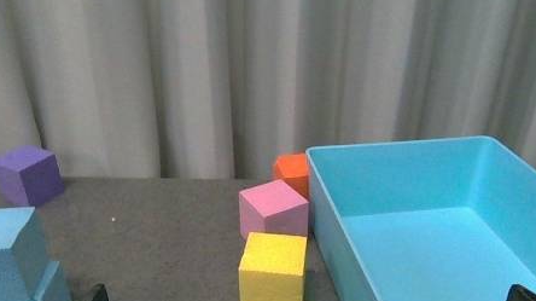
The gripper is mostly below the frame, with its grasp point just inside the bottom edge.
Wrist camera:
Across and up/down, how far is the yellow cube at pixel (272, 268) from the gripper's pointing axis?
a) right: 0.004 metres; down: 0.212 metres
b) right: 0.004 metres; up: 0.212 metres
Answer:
a
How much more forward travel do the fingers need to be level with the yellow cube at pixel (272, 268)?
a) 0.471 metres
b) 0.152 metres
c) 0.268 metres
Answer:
c
